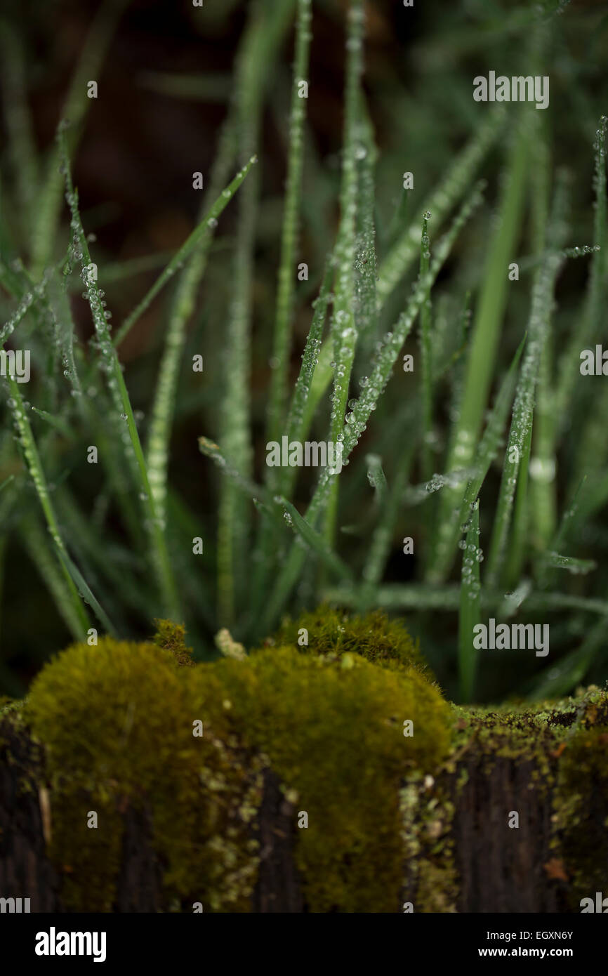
Seen from the camera, the blade of grass with dew near x=121, y=404 lies at a depth of 8 inches.
The Euclidean distance from the yellow-green moss clump near x=220, y=770 to the blade of grass with dew near x=121, y=404 measures 3 inches.
The yellow-green moss clump near x=220, y=770 has a depth from the camera of 7 inches.
The estimated depth of the point at x=336, y=790 from the camera is 7 inches.
The vector from the point at x=600, y=809 to the point at x=336, y=790 has a length of 2 inches.
Along the camera's viewing axis, the point at x=379, y=748 is 7 inches out.
